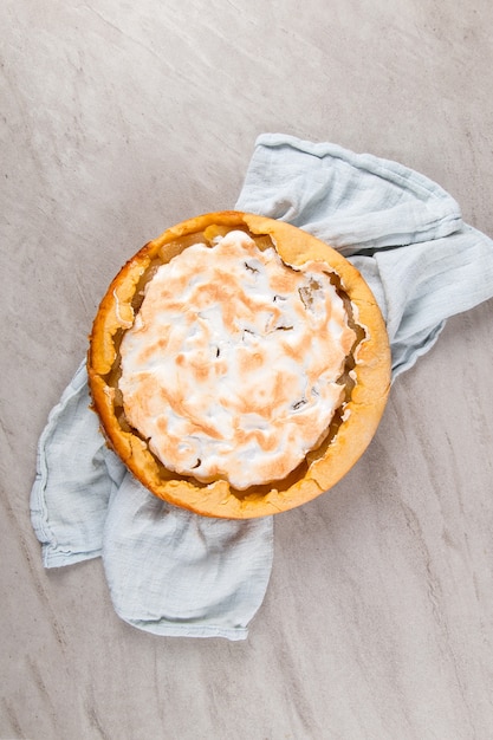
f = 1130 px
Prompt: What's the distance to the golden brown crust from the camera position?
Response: 35.7 in

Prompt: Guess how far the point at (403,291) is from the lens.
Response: 38.3 in

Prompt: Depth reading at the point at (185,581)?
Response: 39.0 in

